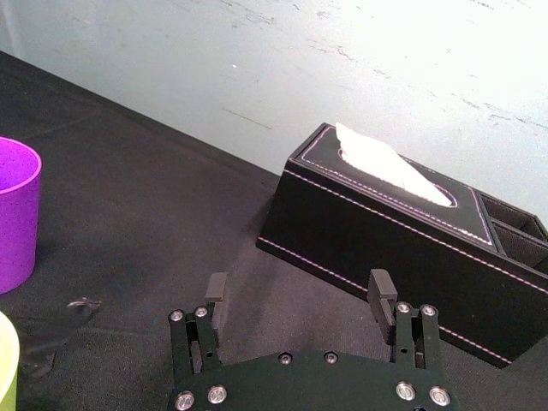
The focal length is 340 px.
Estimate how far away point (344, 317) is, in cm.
28.0
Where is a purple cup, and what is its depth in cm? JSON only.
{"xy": [13, 214], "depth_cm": 17.5}
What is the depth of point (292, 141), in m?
0.687
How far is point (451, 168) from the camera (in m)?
0.608
